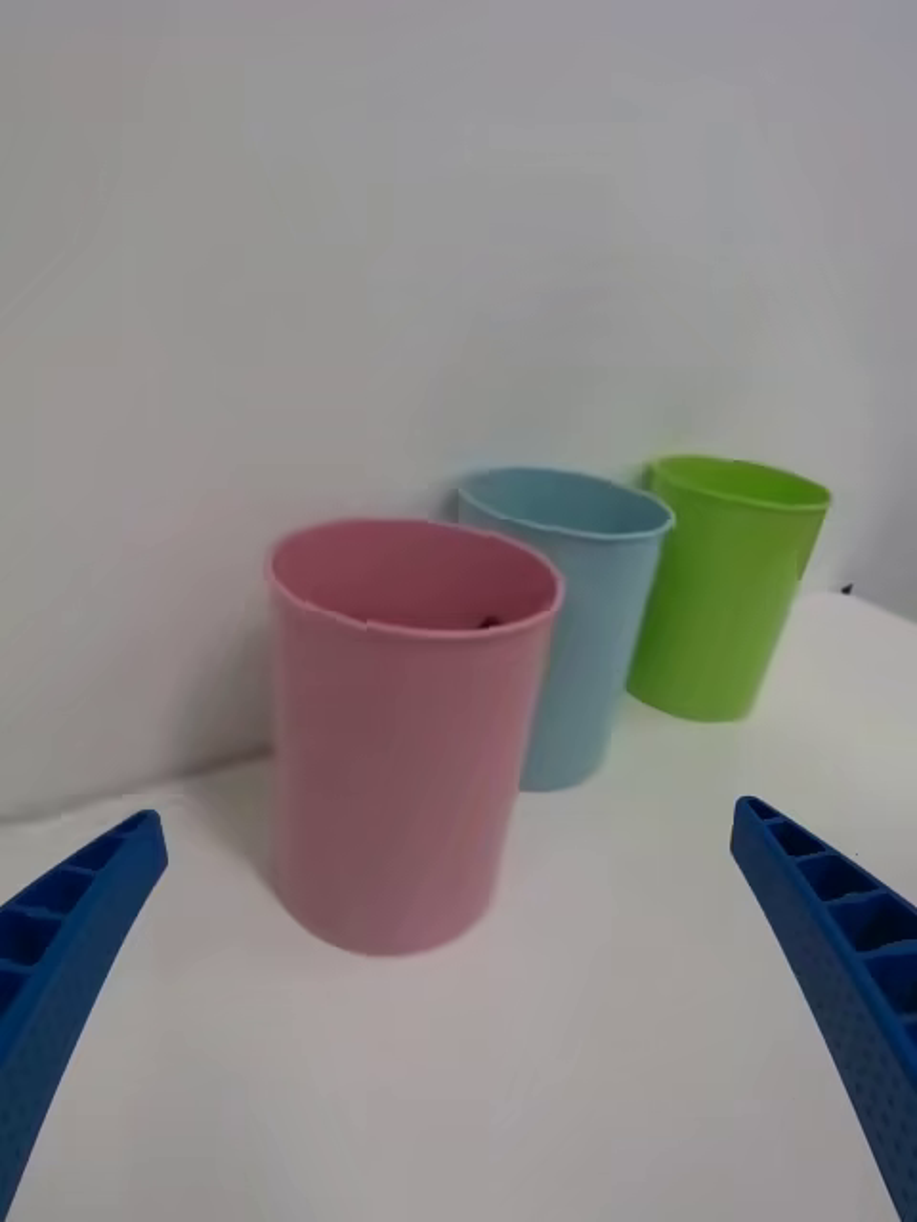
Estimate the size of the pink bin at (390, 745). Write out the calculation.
Physical span ≈ 26.6 cm
Opposite edges: (415, 522), (415, 951)
Span in the image = 951 − 522 = 429 px
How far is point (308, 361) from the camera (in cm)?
49.8
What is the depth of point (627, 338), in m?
0.646
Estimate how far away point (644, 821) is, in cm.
58.8
